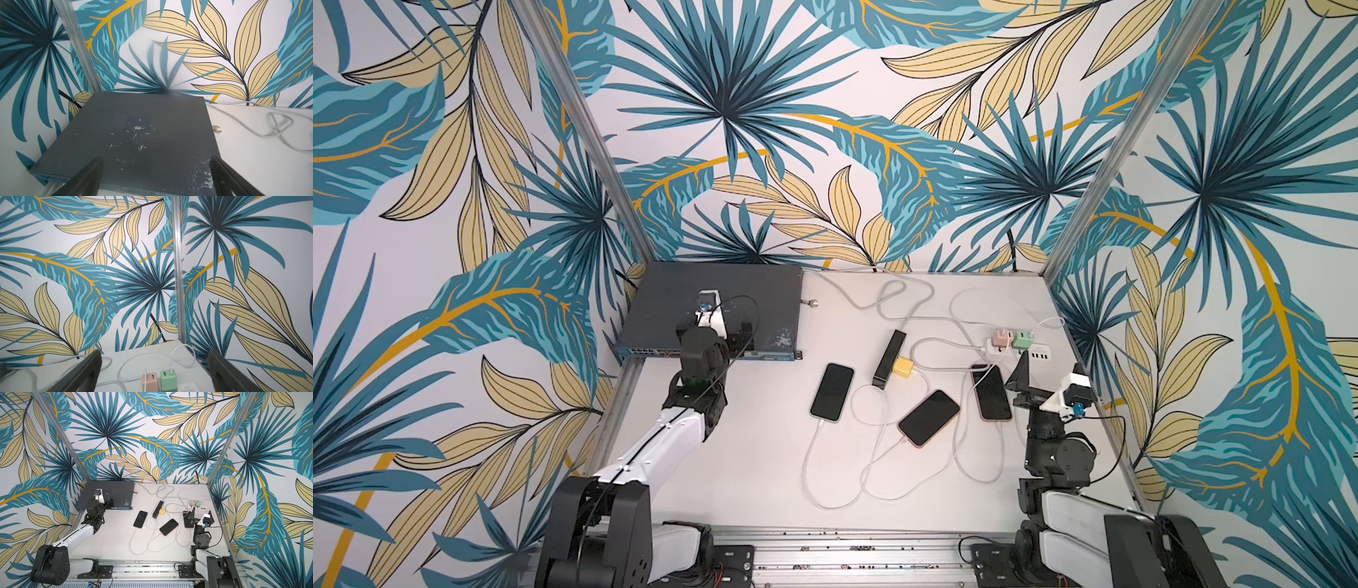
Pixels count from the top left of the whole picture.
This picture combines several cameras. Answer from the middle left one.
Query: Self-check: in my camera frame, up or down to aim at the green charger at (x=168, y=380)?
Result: down
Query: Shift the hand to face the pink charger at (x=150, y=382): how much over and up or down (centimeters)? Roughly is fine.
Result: 1cm left; 22cm down
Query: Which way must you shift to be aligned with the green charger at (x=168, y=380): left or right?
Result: right
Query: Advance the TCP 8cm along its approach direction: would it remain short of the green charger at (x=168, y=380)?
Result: yes
